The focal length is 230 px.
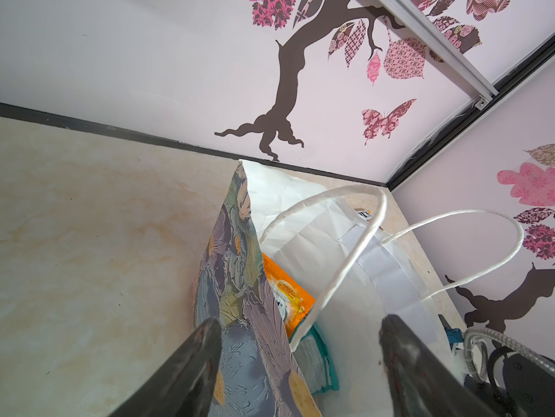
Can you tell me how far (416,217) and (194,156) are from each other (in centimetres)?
80.3

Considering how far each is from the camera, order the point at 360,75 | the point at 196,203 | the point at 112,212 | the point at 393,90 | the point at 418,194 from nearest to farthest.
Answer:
1. the point at 112,212
2. the point at 196,203
3. the point at 360,75
4. the point at 393,90
5. the point at 418,194

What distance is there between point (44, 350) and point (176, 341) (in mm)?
131

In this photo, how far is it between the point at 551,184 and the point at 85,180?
104.8cm

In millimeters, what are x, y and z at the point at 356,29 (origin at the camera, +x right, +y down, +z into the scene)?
(164, -346, 453)

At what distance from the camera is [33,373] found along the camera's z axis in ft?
0.914

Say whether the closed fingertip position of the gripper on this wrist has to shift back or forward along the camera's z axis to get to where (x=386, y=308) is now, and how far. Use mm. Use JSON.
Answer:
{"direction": "forward", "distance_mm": 159}

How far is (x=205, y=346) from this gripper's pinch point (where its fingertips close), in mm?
35

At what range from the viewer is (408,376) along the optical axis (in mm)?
73

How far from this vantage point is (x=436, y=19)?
1.503 ft

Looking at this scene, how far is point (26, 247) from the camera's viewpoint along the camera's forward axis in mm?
331

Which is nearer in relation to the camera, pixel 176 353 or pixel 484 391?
pixel 176 353

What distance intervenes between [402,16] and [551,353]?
850 mm

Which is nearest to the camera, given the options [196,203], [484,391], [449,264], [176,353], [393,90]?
[176,353]

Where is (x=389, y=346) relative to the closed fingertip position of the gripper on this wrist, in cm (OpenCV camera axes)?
(3.4, 0.2, -0.9)

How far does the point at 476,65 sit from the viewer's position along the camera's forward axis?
1.869ft

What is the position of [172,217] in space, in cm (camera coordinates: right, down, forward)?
(-18.3, 1.3, 43.7)

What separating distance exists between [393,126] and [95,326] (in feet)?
2.665

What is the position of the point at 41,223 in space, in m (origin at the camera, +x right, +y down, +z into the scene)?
(-0.316, 0.018, 0.350)

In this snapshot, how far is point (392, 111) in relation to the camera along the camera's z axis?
658 mm

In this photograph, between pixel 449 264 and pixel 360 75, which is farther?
pixel 449 264

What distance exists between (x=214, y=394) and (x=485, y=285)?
0.847 m

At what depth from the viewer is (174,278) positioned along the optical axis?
1.262 feet

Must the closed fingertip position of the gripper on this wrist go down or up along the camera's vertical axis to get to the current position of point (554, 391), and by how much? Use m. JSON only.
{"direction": "down", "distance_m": 0.116}

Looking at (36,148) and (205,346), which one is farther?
(36,148)

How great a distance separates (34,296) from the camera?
31.0 centimetres

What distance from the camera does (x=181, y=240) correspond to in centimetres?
42.1
